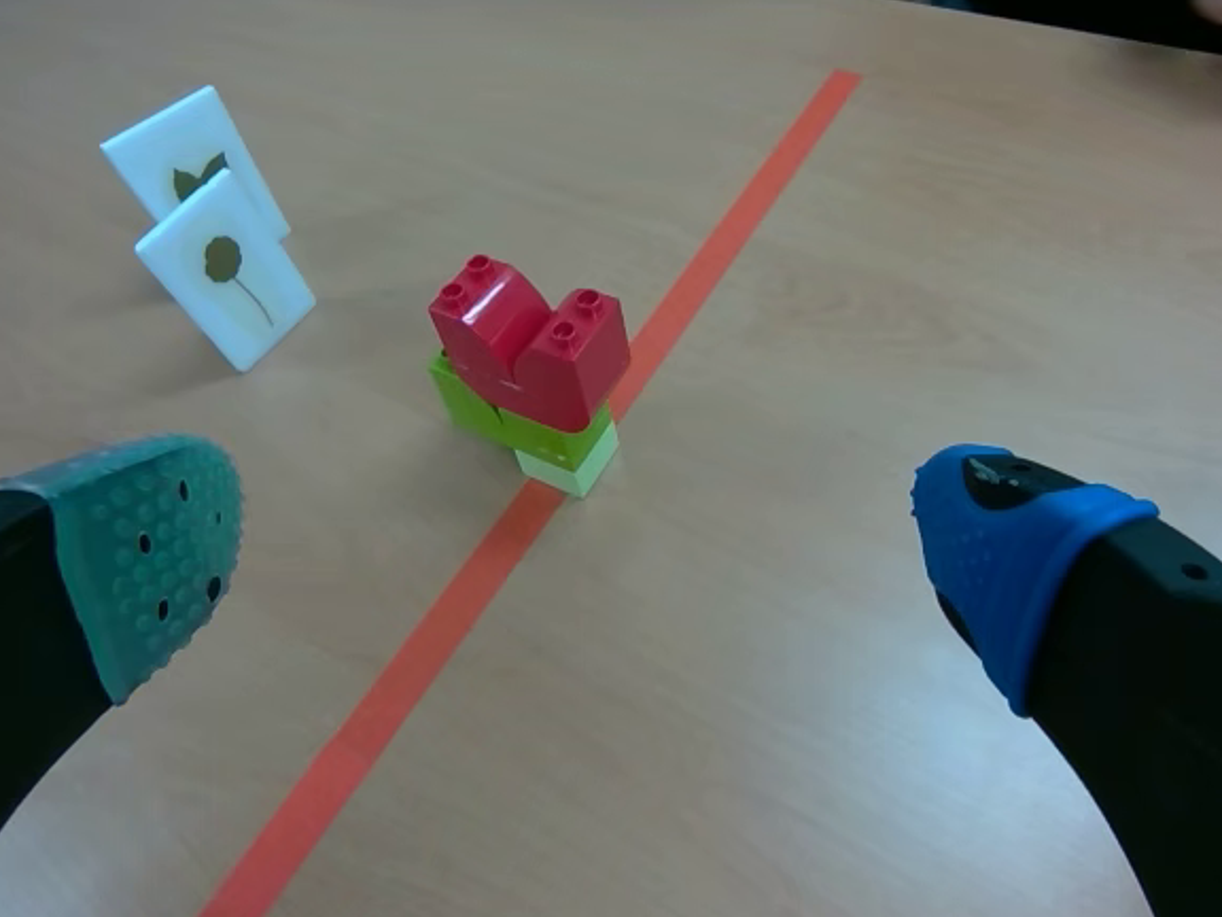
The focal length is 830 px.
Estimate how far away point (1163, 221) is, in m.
0.436
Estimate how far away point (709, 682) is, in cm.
31.5
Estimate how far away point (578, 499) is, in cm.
36.7
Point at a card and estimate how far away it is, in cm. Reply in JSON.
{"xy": [215, 255], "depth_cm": 38.8}
